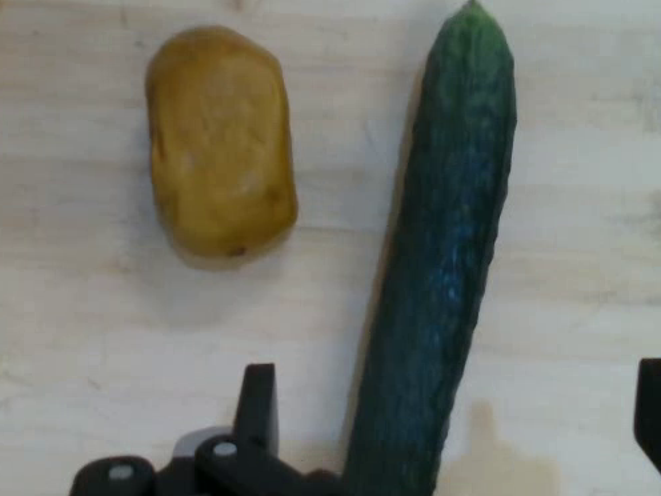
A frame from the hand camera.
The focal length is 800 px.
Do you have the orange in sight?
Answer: No
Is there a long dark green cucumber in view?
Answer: Yes
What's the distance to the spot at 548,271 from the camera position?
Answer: 339 millimetres
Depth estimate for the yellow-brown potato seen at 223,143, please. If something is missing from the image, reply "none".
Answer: 295 millimetres
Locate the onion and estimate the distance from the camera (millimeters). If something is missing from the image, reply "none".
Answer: none
